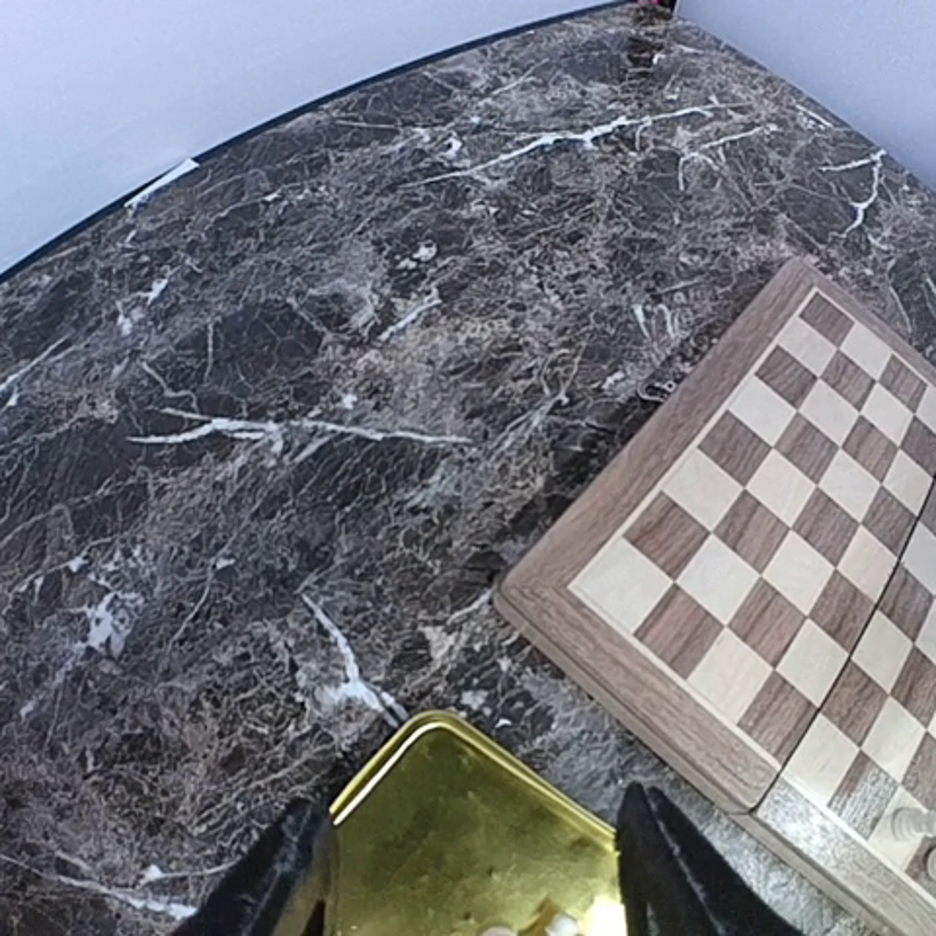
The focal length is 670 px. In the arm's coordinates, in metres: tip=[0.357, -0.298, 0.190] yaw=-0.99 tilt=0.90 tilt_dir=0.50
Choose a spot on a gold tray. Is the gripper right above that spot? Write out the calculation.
Gold tray: at (461, 843)
Where the gripper would land: (435, 805)
Offset right in the picture ≈ 0.011 m
Offset up in the picture ≈ -0.016 m
Picture right, in the arm's axes = (cos(yaw), sin(yaw)) = (cos(-0.99), sin(-0.99)) = (0.549, -0.836)
Picture up, in the arm's axes = (-sin(yaw), cos(yaw)) = (0.836, 0.549)
Move = offset right × picture right + offset up × picture up = 0.011 × (0.549, -0.836) + (-0.016) × (0.836, 0.549) = (-0.007, -0.018) m
Goal = tip + move = (0.357, -0.298) + (-0.007, -0.018) = (0.350, -0.316) m
Distance to move = √((-0.007)² + (-0.018)²) = 0.019 m
Lined up (within 0.02 m)? 0.019 < 0.02, so yes
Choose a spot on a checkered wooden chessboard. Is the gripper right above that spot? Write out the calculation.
Checkered wooden chessboard: at (802, 585)
Where the gripper would land: (435, 805)
Offset right in the picture ≈ 0.164 m
Offset up in the picture ≈ 0.085 m
Picture right, in the arm's axes = (cos(yaw), sin(yaw)) = (cos(-0.99), sin(-0.99)) = (0.549, -0.836)
Picture up, in the arm's axes = (-sin(yaw), cos(yaw)) = (0.836, 0.549)
Move = offset right × picture right + offset up × picture up = 0.164 × (0.549, -0.836) + 0.085 × (0.836, 0.549) = (0.161, -0.090) m
Goal = tip + move = (0.357, -0.298) + (0.161, -0.090) = (0.518, -0.388) m
Distance to move = √(0.161² + (-0.090)²) = 0.184 m
Lined up (within 0.02 m)? 0.184 ≥ 0.02, so no
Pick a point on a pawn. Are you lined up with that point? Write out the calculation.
Pawn: at (911, 823)
Where the gripper would land: (435, 805)
Offset right in the picture ≈ 0.204 m
Offset up in the picture ≈ -0.032 m
Picture right, in the arm's axes = (cos(yaw), sin(yaw)) = (cos(-0.99), sin(-0.99)) = (0.549, -0.836)
Picture up, in the arm's axes = (-sin(yaw), cos(yaw)) = (0.836, 0.549)
Move = offset right × picture right + offset up × picture up = 0.204 × (0.549, -0.836) + (-0.032) × (0.836, 0.549) = (0.085, -0.188) m
Goal = tip + move = (0.357, -0.298) + (0.085, -0.188) = (0.442, -0.486) m
Distance to move = √(0.085² + (-0.188)²) = 0.206 m
Lined up (within 0.02 m)? 0.206 ≥ 0.02, so no
